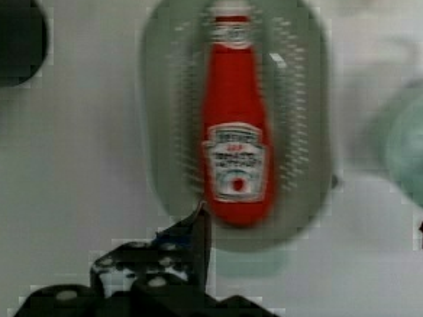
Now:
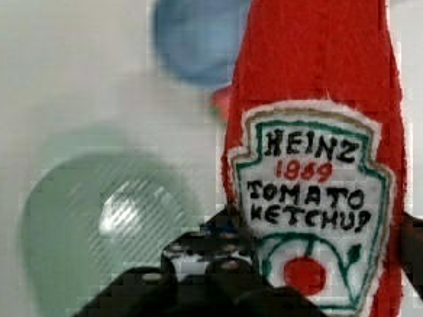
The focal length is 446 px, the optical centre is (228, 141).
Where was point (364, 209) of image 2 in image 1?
moved
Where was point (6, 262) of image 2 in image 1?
out of view
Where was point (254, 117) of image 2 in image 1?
moved
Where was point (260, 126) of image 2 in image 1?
moved
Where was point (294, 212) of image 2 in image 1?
moved
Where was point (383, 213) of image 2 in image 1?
moved
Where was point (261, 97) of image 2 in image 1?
moved
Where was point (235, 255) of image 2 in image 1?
on the gripper
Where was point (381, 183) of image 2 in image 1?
moved
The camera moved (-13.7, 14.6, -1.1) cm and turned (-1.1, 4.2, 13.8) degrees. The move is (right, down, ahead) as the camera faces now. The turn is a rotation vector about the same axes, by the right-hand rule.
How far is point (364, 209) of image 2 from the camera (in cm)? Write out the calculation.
In image 1: it moved, so can't triangulate
Depth ≈ 13.8 cm
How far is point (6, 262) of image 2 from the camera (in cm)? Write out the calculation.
In image 1: out of view, so can't triangulate
Depth ≈ 41.9 cm
